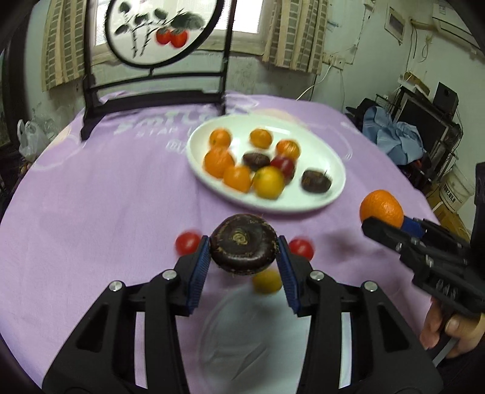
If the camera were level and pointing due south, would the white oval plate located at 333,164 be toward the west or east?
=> west
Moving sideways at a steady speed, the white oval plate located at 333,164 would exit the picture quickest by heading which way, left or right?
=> right
